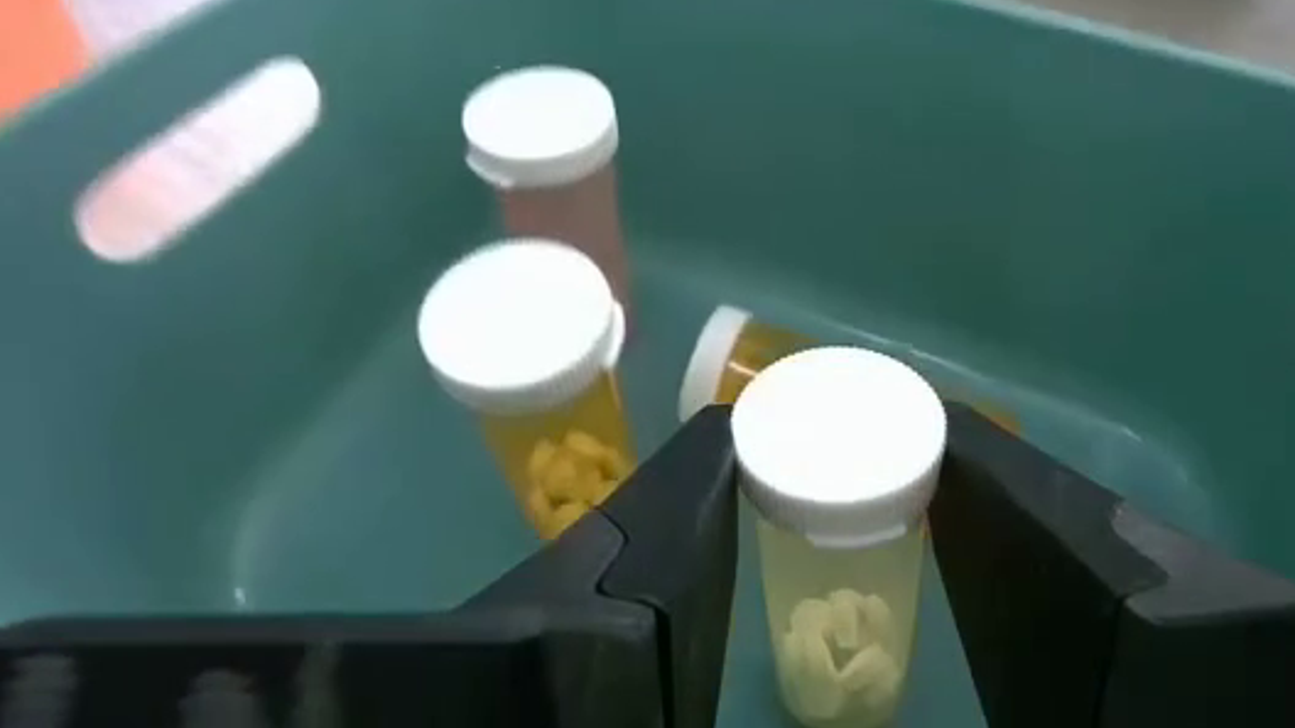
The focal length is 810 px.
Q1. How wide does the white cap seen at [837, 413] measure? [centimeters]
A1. about 2.3 centimeters

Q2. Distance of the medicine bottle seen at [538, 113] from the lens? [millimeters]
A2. about 134 millimeters

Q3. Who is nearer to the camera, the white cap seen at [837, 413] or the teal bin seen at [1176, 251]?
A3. the white cap

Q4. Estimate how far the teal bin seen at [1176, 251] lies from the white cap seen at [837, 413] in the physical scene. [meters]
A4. about 0.082 meters

